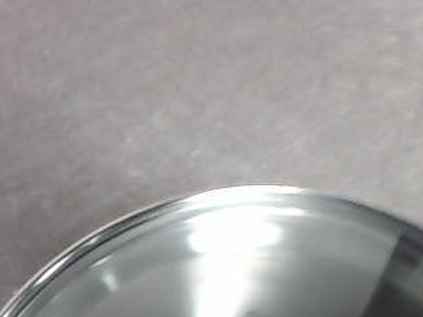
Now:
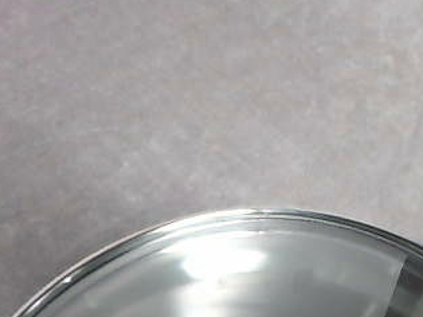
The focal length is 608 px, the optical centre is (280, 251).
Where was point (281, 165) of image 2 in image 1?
[283, 144]
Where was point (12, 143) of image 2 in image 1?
[15, 115]
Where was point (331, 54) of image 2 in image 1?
[335, 34]
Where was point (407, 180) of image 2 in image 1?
[409, 161]
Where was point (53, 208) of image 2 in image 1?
[55, 181]
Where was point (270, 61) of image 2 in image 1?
[274, 39]
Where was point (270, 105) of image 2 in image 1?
[274, 83]
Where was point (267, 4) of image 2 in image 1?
out of view
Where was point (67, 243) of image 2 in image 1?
[70, 216]
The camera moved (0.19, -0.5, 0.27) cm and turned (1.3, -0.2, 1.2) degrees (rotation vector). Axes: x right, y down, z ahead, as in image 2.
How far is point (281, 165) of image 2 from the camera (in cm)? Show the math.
Match in image 1: (283, 144)
Lens distortion: small
Without the rotation = (283, 144) rotated by (-1.3, 0.2, -1.2) degrees = (283, 158)
Parallax in y = 158 - 165 = -7 px, too small to triangulate
Depth by eye ≈ 38.2 cm
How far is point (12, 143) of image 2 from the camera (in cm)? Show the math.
Match in image 1: (15, 115)
Lens distortion: small
Without the rotation = (15, 115) rotated by (-1.3, 0.2, -1.2) degrees = (16, 135)
Parallax in y = 135 - 143 = -8 px, too small to triangulate
Depth by eye ≈ 37.3 cm
